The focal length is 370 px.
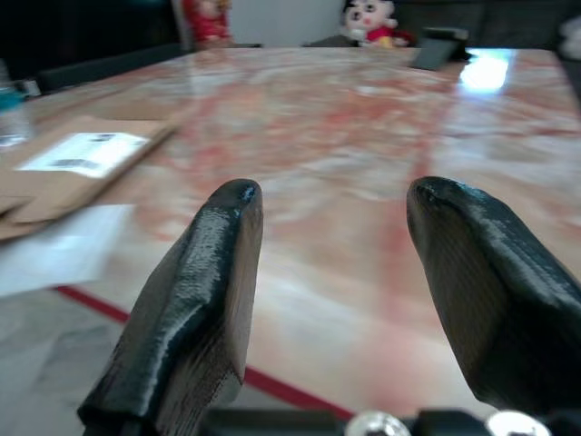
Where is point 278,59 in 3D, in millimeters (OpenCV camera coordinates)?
(-18, -360, 857)

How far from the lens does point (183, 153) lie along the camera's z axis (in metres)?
0.42

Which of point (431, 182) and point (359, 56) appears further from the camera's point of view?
point (359, 56)

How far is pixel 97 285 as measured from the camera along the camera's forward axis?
0.25 metres

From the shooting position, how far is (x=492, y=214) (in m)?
0.07

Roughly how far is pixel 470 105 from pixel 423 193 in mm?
471

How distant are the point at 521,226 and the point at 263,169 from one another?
0.31m

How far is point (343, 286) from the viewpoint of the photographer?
22.4 cm

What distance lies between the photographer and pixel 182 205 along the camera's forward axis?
321 mm

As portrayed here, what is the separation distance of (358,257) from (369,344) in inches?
2.70

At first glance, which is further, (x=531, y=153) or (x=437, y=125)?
(x=437, y=125)

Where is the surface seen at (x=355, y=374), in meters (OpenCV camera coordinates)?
(0.033, 0.077, 0.176)

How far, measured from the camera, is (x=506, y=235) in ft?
0.20

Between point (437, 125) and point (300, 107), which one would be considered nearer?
point (437, 125)

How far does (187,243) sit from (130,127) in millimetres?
458

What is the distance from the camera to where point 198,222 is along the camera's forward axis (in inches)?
2.67

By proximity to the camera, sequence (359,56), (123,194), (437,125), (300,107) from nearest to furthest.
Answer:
(123,194), (437,125), (300,107), (359,56)

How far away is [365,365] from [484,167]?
244mm

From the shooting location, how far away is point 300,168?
0.36 metres

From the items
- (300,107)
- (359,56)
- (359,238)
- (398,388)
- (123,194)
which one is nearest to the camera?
(398,388)

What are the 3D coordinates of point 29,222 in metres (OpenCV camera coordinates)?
(-0.209, 0.007, 0.301)

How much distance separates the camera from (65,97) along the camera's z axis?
0.74m

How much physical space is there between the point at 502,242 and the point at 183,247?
0.05 meters
